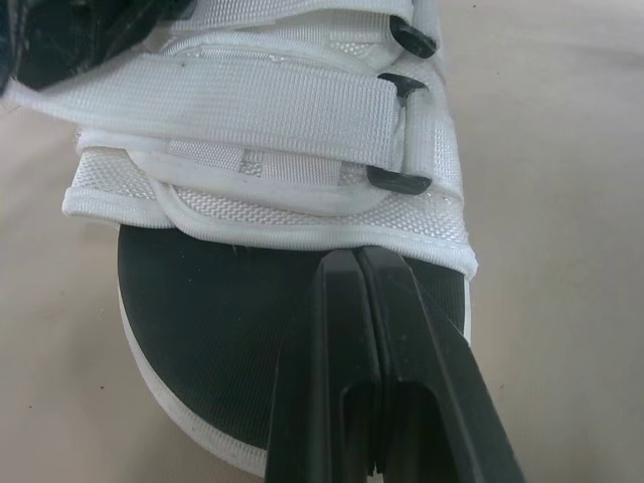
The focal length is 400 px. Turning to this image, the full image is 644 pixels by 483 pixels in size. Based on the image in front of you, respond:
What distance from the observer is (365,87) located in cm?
10.0

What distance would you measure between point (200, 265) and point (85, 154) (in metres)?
0.046

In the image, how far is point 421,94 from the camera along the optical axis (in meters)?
0.105

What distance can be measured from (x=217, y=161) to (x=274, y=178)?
1.5 centimetres

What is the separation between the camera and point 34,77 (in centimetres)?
9.1

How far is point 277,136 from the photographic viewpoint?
0.095 meters

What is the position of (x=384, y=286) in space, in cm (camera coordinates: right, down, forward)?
(1.1, 0.8, 6.9)

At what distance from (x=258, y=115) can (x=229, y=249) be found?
3.4cm

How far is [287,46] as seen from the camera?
0.103m

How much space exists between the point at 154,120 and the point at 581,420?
5.42 inches

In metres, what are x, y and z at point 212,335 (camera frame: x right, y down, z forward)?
(-0.026, 0.022, 0.092)

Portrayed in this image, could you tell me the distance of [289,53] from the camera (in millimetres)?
103

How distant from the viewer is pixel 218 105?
0.097 metres

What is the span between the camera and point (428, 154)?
98 mm

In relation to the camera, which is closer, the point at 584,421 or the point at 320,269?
the point at 320,269

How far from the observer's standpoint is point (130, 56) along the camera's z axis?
0.334 ft

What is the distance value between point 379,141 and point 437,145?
0.016m

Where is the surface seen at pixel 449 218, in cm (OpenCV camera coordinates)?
(3.2, -0.6, 10.0)
